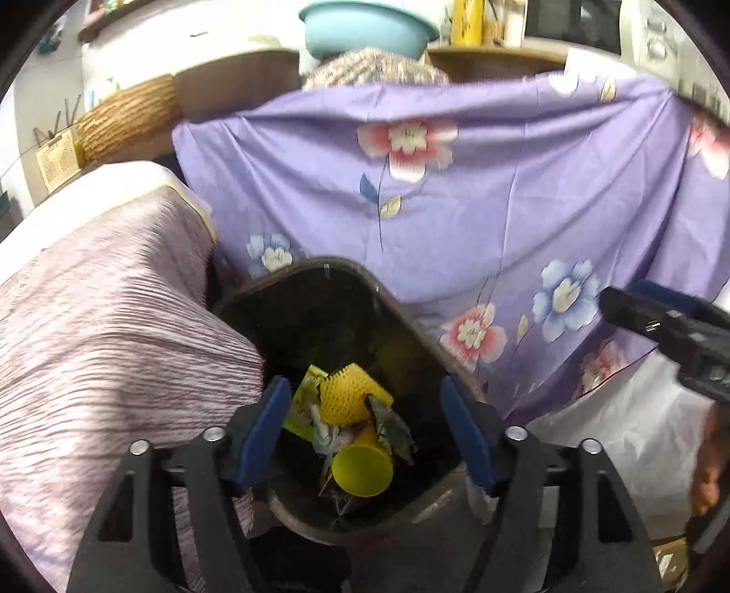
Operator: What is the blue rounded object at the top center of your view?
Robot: Basin
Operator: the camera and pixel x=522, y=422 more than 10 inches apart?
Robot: yes
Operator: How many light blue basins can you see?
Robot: One
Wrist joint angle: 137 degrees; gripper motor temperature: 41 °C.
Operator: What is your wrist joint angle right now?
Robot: My wrist joint angle is 137 degrees.
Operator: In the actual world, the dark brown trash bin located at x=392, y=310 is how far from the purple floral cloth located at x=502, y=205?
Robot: approximately 9.7 inches
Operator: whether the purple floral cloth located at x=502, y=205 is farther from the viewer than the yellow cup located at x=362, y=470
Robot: yes
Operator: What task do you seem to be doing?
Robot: Throwing away trash
